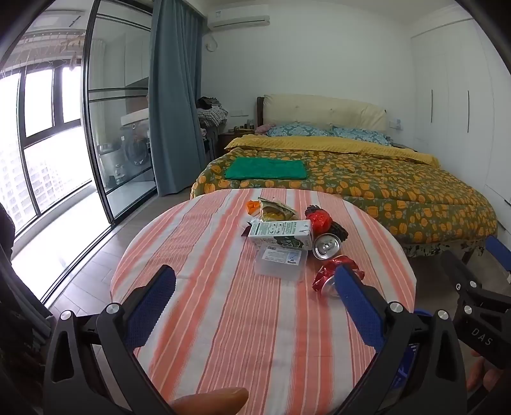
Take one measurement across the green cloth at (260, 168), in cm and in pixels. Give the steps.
True size ~ 35.1 cm
Edges: (227, 168), (305, 168)
Size in pixels = 305 - 227 = 78 px
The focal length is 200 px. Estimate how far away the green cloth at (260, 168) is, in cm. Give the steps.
Depth = focal length * true size / size in pixels = 200 * 35.1 / 78 = 90.0 cm
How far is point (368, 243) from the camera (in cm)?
41.1
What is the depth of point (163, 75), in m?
1.358
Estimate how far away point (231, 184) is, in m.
0.761
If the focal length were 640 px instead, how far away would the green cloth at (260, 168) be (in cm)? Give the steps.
Depth = focal length * true size / size in pixels = 640 * 35.1 / 78 = 288.0 cm
